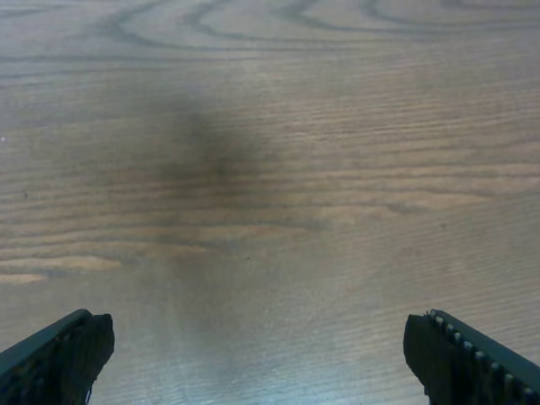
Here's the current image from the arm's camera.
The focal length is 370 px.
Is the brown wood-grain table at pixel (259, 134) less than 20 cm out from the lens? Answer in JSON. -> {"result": false}
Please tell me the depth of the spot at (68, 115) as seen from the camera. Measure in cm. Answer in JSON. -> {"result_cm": 34.1}
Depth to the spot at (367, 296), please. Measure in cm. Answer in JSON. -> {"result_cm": 31.4}
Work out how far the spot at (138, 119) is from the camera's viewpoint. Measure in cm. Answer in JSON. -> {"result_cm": 34.6}
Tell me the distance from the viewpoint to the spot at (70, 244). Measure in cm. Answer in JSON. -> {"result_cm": 30.2}
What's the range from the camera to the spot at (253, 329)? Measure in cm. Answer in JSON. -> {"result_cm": 29.6}
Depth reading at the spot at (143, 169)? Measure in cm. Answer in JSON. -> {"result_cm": 33.0}
